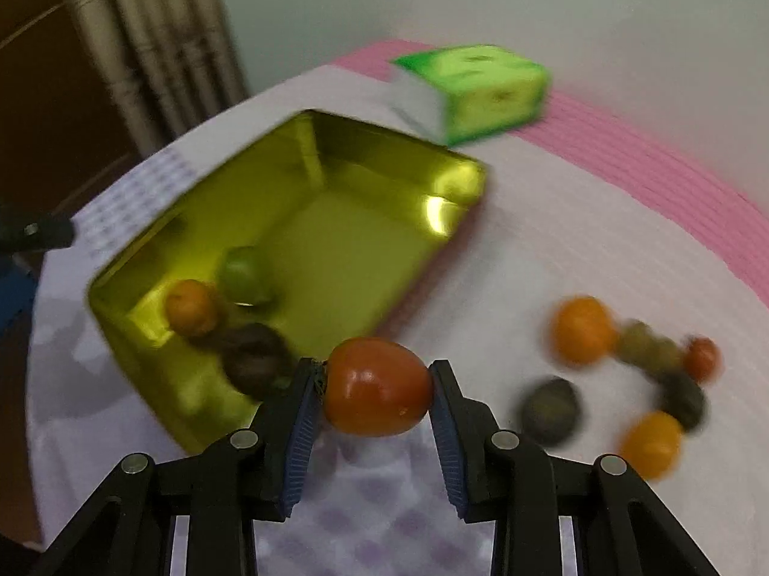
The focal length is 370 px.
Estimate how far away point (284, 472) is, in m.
0.068
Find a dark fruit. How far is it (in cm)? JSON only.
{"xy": [550, 415], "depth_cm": 15.7}
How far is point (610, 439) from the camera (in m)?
0.161
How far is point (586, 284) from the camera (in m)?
0.224
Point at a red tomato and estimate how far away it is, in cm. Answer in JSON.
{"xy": [378, 385], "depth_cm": 10.3}
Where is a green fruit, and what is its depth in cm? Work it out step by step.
Pixel: (244, 281)
Endpoints: (238, 247), (248, 305)
Apparent span = √((248 − 238)² + (305 − 247)²) = 59 px
Real span ≈ 3.7 cm
Depth = focal length × real span ÷ apparent span = 370 × 3.7 ÷ 59 = 23.2 cm
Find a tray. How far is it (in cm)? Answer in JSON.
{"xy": [352, 211], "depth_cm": 27.9}
